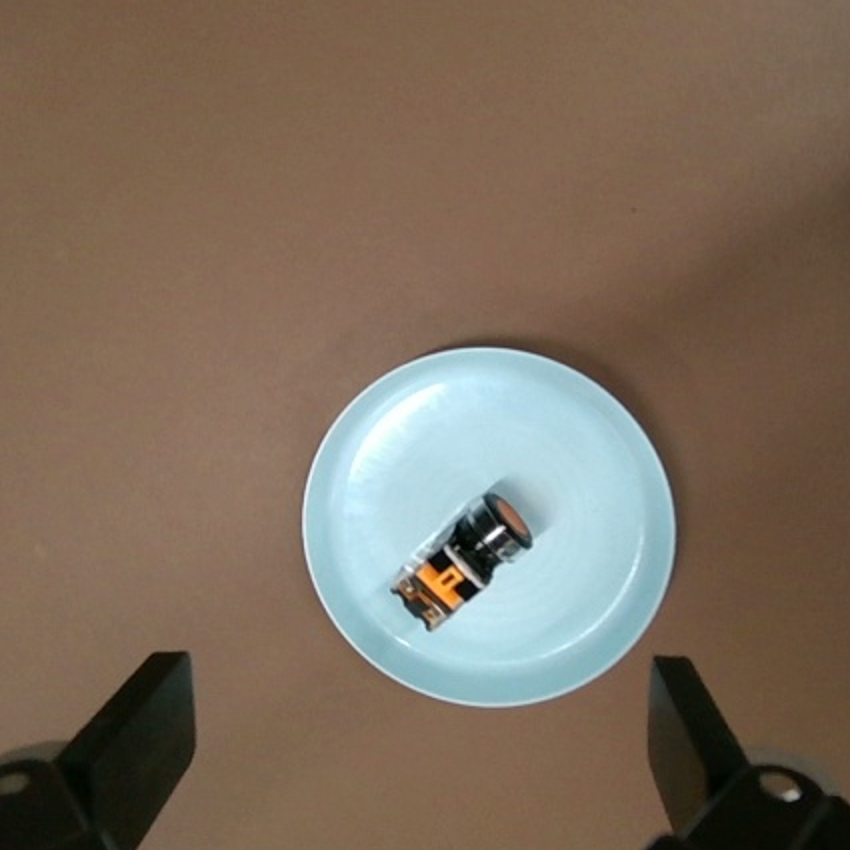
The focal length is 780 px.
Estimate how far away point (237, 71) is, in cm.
37.6
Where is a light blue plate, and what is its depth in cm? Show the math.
Position in the image: (461, 425)
Edge pixels: (358, 397), (618, 657)
Apparent size = √((618 − 358)² + (657 − 397)²) = 368 px
True size ≈ 18.3 cm
Depth = focal length × true size ÷ apparent size = 780 × 18.3 ÷ 368 = 38.8 cm
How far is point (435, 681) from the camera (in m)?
0.402
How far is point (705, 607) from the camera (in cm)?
39.6
